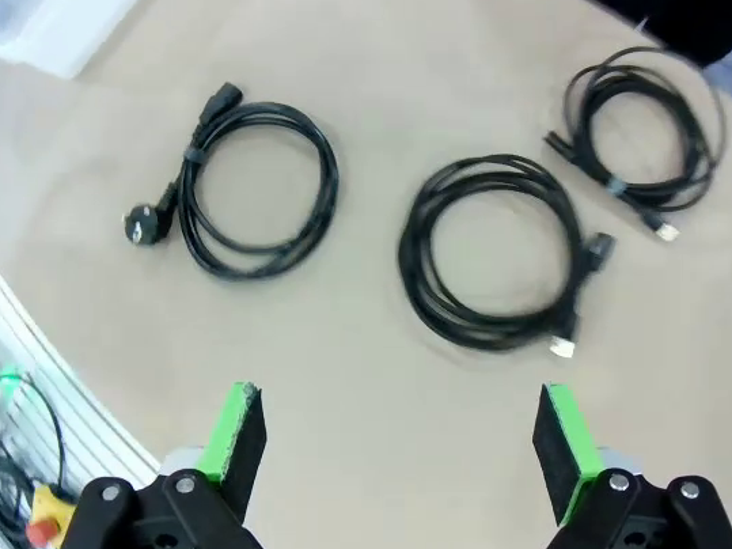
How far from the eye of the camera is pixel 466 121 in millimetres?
401

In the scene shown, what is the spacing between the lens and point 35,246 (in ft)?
1.55

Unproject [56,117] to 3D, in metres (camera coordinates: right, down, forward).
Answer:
(-0.372, -0.185, 0.491)

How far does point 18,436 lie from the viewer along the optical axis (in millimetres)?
618

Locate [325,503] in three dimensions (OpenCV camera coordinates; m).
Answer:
(-0.035, 0.190, 0.382)

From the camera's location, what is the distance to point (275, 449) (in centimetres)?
39.5

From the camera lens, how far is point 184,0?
0.48 metres

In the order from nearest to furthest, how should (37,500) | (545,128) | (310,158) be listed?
(545,128)
(310,158)
(37,500)

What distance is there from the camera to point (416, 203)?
38.6cm

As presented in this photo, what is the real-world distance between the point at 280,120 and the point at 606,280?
31.1 cm

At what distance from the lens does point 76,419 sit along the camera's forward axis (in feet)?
1.97

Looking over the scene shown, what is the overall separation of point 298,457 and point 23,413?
1.746 feet

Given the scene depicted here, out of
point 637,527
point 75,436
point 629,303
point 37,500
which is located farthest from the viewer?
point 75,436

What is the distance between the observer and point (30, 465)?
0.61 meters

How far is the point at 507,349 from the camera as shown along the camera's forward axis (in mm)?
364

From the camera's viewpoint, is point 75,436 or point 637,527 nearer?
point 637,527

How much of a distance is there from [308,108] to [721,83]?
4.725ft

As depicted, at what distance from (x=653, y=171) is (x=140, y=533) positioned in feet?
1.40

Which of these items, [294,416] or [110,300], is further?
[110,300]

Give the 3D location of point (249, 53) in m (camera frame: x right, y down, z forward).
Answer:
(-0.117, -0.218, 0.448)

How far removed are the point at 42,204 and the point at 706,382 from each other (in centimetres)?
68.8

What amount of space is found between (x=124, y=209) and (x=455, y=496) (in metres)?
0.40

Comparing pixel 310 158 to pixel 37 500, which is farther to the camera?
pixel 37 500
